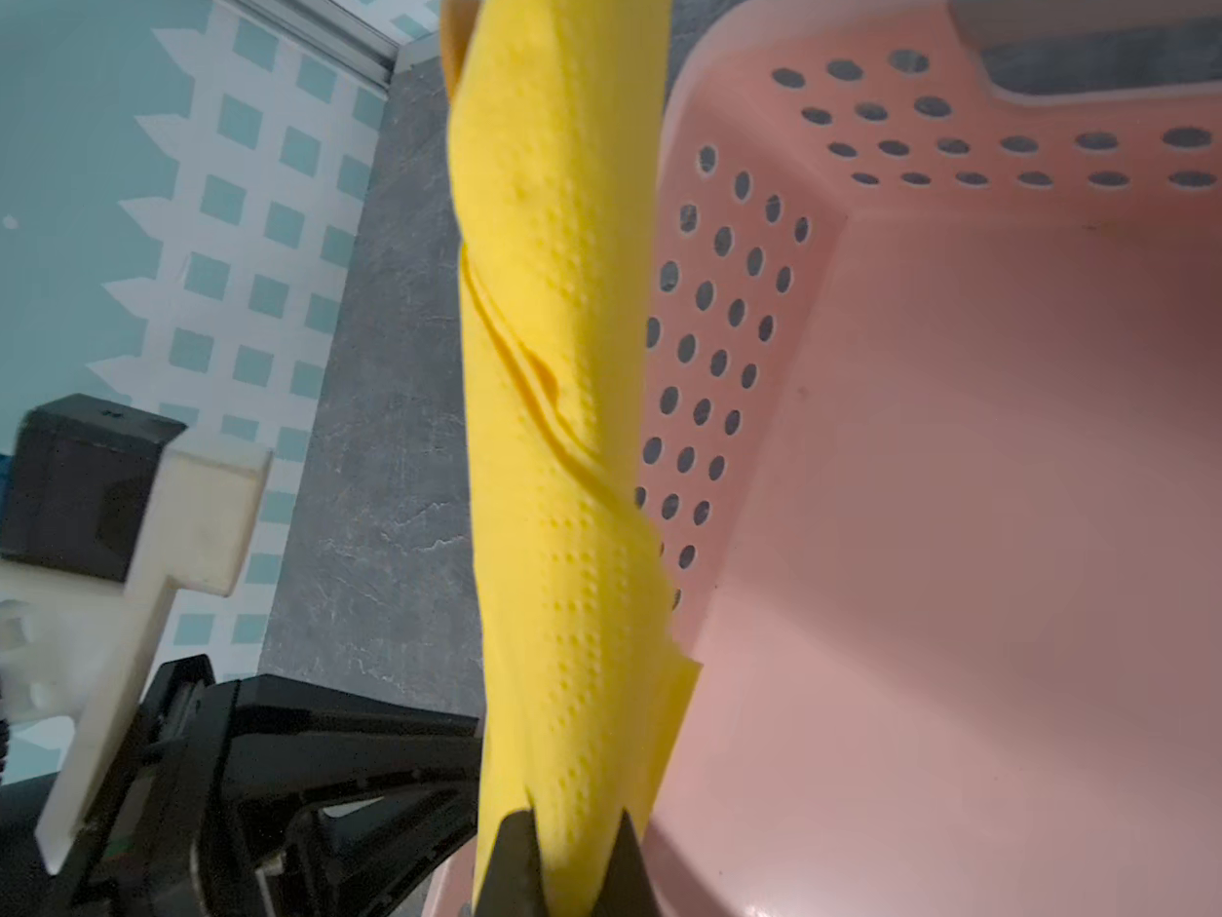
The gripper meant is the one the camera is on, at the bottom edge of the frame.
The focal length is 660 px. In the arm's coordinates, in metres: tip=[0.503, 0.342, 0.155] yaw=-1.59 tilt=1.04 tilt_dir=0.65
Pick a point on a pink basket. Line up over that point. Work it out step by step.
Pink basket: pixel (1084, 491)
Spot straight below the gripper: (910, 769)
Gap right in the picture ≈ 0.052 m
Gap up in the picture ≈ 0.065 m
Picture right, in the arm's axes = (cos(yaw), sin(yaw)) = (cos(-1.59), sin(-1.59)) = (-0.019, -1.000)
Picture up, in the arm's axes = (-sin(yaw), cos(yaw)) = (1.000, -0.019)
Move = gap right · picture right + gap up · picture up = 0.052 · (-0.019, -1.000) + 0.065 · (1.000, -0.019) = (0.064, -0.053) m
New position = tip + move = (0.503, 0.342) + (0.064, -0.053) = (0.567, 0.289) m
Distance to move = √(0.064² + (-0.053)²) = 0.083 m
Lined up before the move (within 0.02 m)? 0.083 ≥ 0.02, so no
